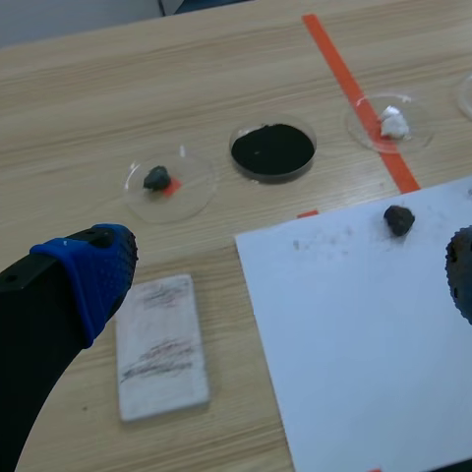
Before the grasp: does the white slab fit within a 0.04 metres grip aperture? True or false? false
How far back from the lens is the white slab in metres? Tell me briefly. Around 0.282 metres.
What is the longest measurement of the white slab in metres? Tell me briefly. I'd guess 0.099 metres.
